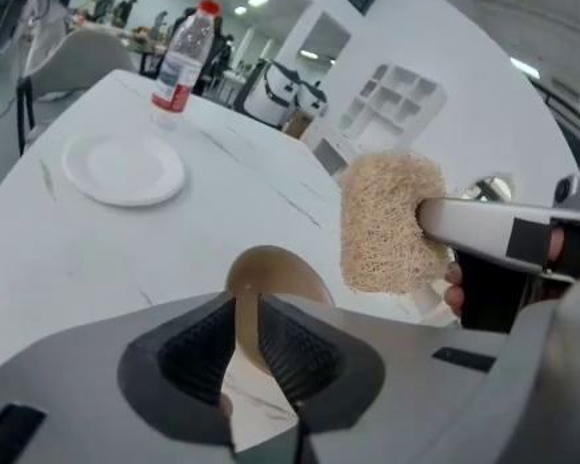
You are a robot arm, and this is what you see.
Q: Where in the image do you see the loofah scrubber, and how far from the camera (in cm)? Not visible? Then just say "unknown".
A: (391, 220), 12 cm
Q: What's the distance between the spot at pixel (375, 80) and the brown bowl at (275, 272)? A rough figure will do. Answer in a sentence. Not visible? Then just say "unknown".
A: distance from the spot at pixel (375, 80) to the brown bowl at (275, 272) is roughly 290 cm
